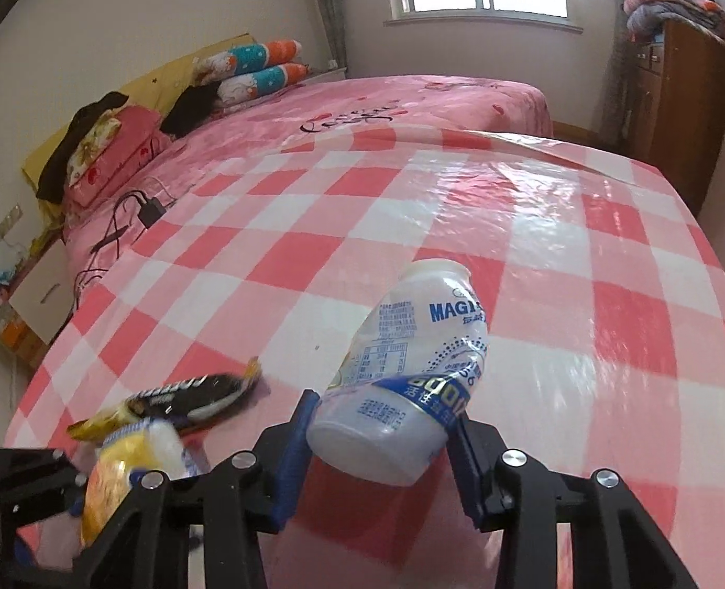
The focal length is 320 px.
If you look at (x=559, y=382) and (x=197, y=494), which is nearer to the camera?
(x=197, y=494)

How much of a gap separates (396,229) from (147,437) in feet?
0.639

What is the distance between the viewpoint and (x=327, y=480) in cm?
11.5

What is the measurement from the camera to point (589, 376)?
11.8 centimetres

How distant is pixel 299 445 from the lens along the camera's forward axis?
0.086m

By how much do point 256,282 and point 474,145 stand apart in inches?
10.28

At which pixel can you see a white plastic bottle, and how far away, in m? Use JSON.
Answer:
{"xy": [407, 369], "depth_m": 0.093}

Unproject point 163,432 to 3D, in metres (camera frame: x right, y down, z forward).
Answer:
(-0.082, 0.054, 0.104)

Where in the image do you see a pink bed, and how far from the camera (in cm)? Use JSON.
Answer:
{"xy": [381, 107], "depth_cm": 85.2}

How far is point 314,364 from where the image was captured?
0.158 metres

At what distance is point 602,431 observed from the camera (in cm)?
9.9

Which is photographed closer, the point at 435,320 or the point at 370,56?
the point at 435,320

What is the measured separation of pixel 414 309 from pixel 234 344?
11.8 centimetres

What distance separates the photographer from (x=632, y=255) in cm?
16.1

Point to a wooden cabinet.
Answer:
[674,86]

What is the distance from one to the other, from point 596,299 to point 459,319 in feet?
0.350

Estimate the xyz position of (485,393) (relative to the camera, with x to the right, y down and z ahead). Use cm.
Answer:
(5.3, 4.3, 12.7)

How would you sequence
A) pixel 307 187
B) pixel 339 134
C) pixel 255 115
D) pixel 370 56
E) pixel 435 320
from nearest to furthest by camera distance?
pixel 435 320, pixel 307 187, pixel 339 134, pixel 255 115, pixel 370 56

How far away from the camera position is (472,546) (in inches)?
3.32

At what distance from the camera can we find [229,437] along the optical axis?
13.7cm
